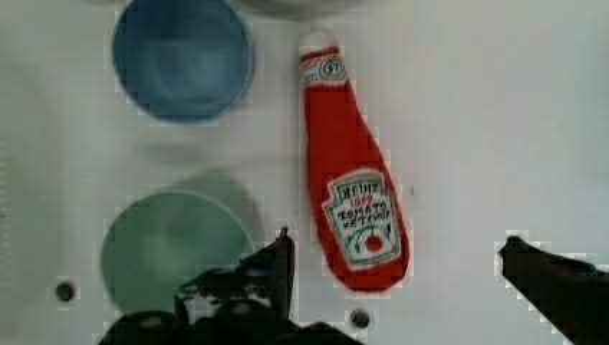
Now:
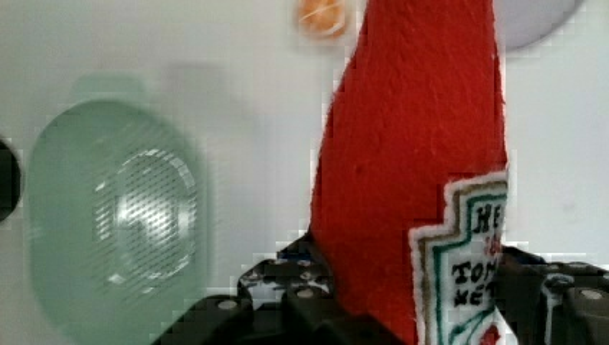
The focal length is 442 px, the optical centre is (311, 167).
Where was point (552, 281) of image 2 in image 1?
on the gripper
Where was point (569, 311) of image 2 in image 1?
on the gripper
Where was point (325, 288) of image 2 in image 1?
on the gripper
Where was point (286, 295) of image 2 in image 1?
on the gripper
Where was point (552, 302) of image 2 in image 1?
on the gripper
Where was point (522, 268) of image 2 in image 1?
on the gripper
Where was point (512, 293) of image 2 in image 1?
on the gripper
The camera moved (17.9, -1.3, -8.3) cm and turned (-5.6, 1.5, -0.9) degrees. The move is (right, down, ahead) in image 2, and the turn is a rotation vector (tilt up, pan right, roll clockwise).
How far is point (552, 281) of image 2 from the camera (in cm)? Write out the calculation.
Same point in image 1: it moves with the camera, so can't triangulate
Depth ≈ 12.0 cm
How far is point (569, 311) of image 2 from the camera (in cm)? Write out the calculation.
Same point in image 1: it moves with the camera, so can't triangulate
Depth ≈ 10.6 cm
